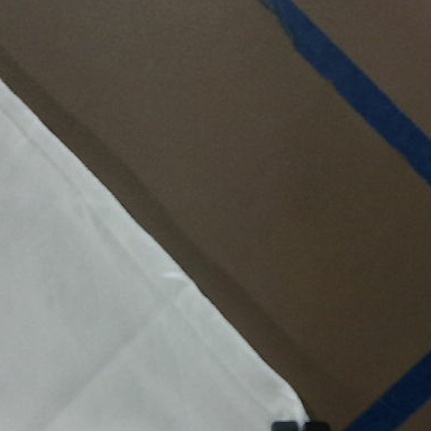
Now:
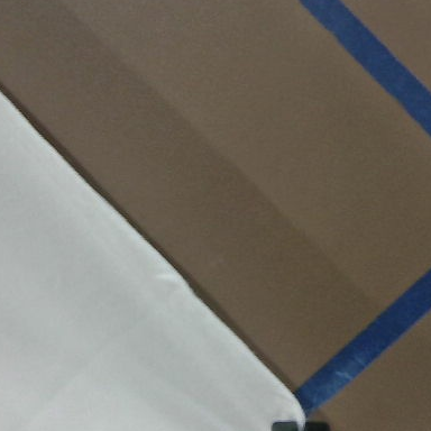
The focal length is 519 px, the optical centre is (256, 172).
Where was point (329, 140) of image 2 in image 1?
[327, 197]
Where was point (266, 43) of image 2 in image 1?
[259, 91]
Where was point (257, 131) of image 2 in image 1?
[249, 187]
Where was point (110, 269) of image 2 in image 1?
[85, 339]
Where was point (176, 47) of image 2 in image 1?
[162, 95]
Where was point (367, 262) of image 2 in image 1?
[370, 333]
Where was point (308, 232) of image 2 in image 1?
[304, 299]
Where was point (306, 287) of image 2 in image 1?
[303, 361]
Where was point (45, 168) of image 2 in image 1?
[17, 226]
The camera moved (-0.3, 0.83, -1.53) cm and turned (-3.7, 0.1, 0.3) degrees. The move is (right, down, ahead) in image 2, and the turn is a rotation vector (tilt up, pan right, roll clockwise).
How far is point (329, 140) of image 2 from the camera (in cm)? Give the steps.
In image 1: (327, 197)
Lens distortion: small
Corrected for the turn = (327, 197) rotated by (3.7, -0.1, -0.3) degrees = (326, 163)
Parallax in y = 163 - 140 = 23 px
Pixels from centre = 163 - 172 = -9 px
Depth = (focal length · move down - pixels from centre · move ahead) / parallax = (519 · 0.83 - (-9) · (-1.53)) / 23 = (430.77 - 13.77) / 23 = 417 / 23 = 18.1 cm
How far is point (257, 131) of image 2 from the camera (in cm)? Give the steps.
In image 1: (249, 187)
Lens distortion: small
Corrected for the turn = (249, 187) rotated by (3.7, -0.1, -0.3) degrees = (248, 154)
Parallax in y = 154 - 131 = 23 px
Pixels from centre = 154 - 172 = -18 px
Depth = (focal length · move down - pixels from centre · move ahead) / parallax = (519 · 0.83 - (-18) · (-1.53)) / 23 = (430.77 - 27.54) / 23 = 403.23 / 23 = 17.5 cm
